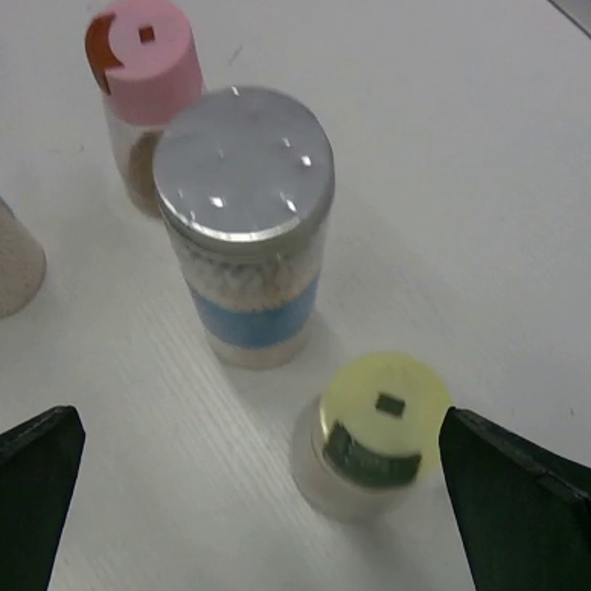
<question>I need the approach-axis distance from the fingertips to the pink shaker at <143, 87>. Answer in inches.</question>
<answer>6.4 inches</answer>
<question>Identify whether the pink shaker at <143, 87> is left or right of the gripper in the image.</question>
<answer>Left</answer>
